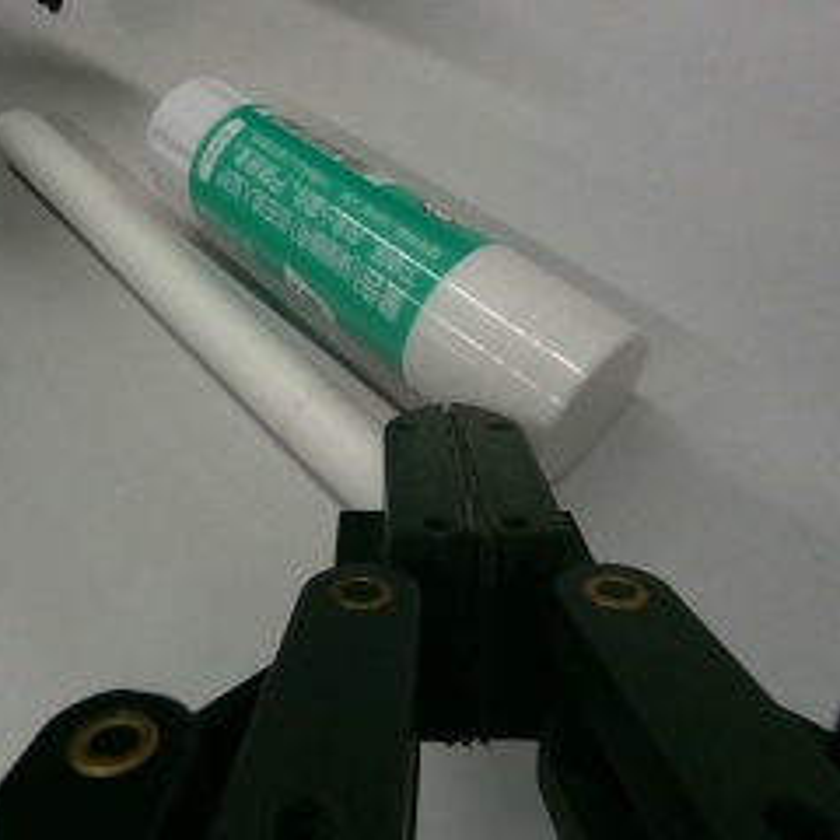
The glue stick at [498, 341] has a width of 0.023 metres.
The glue stick at [498, 341] and the thin white stick at [295, 400] sit about 0.037 metres from each other.
